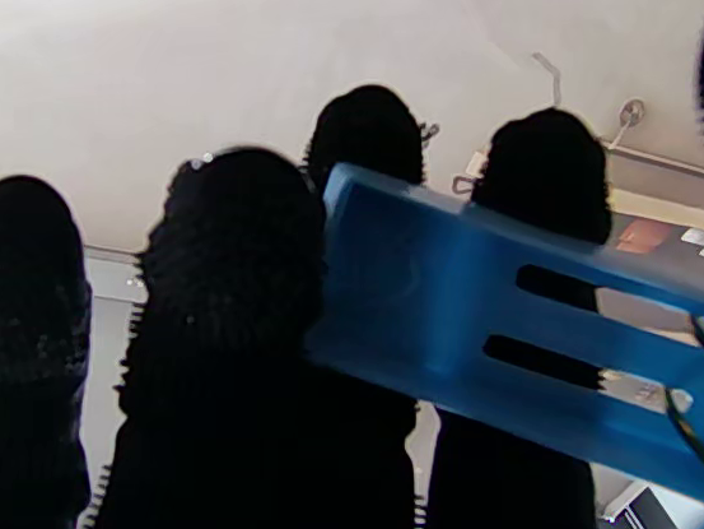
The z-distance from the camera to the point at [289, 131] is 68.7 cm.
The distance between the camera and the point at [306, 93] comes out to 66.7 cm.
The 3D distance between the point at [676, 218] and the point at [18, 129] comes to 72.7 cm.
As far as I can tell, the point at [285, 114] is 67.5 cm from the camera.
Comparing how far the point at [676, 218] and the point at [190, 69] are from the camera, the nearer is the point at [190, 69].
Looking through the camera, the point at [18, 129] is about 61.5 cm away.
The distance between the camera and the point at [201, 27] comes out to 60.2 cm.
